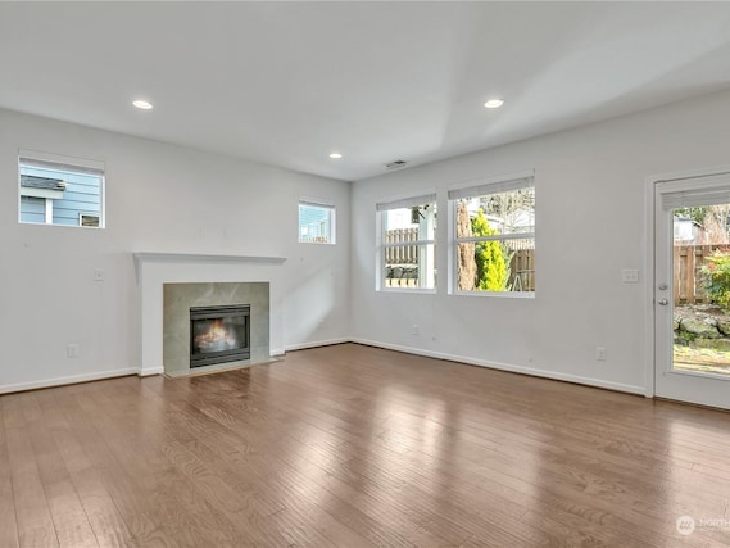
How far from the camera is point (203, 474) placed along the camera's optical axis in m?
2.37

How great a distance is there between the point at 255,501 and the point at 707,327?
13.0ft

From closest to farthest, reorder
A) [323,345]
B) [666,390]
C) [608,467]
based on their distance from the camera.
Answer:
[608,467]
[666,390]
[323,345]

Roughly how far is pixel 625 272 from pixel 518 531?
124 inches

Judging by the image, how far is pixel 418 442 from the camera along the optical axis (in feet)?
9.34

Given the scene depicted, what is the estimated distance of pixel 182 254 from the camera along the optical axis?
4855 mm

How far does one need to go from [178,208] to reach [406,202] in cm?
315

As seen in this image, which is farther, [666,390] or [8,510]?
[666,390]

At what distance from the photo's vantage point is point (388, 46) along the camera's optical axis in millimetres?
2834

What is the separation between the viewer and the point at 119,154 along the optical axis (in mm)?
4614

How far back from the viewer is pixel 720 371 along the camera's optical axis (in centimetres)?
360

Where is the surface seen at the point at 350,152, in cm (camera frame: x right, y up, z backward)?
(-18, 156, -528)

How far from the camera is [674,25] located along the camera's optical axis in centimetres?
260

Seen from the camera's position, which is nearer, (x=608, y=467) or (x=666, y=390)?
(x=608, y=467)

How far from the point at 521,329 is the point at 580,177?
1791 millimetres

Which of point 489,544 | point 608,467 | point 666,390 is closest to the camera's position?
point 489,544

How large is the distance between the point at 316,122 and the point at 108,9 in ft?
6.90

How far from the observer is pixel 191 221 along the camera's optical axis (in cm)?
519

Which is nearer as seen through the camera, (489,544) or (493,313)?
(489,544)

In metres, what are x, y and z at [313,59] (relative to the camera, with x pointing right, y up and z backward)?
(-0.37, 1.56, -3.01)

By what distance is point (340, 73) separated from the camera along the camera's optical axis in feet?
10.6

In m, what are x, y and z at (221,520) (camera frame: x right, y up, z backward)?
(-0.68, -1.16, -1.94)

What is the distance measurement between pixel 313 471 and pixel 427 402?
63.2 inches
